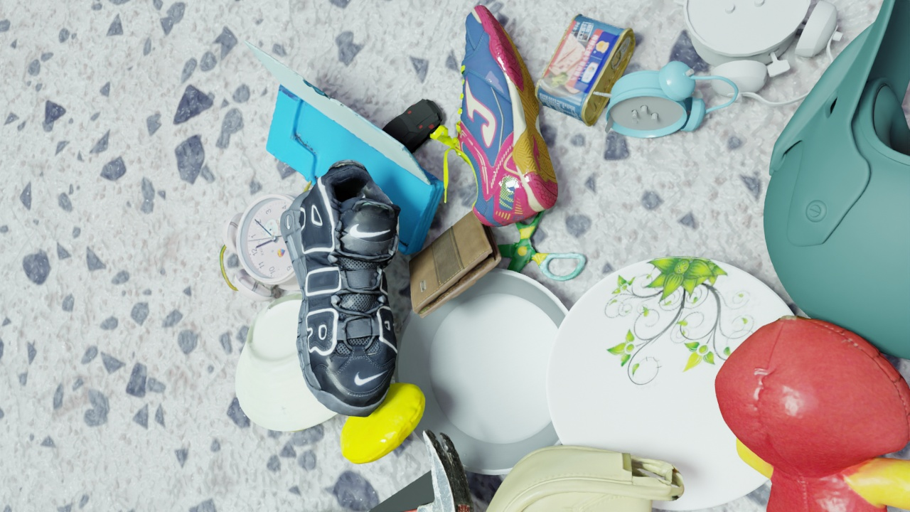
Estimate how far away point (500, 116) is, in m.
0.618
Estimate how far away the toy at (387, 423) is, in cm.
62.7
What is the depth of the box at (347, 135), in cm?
70.9
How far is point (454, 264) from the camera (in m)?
0.648
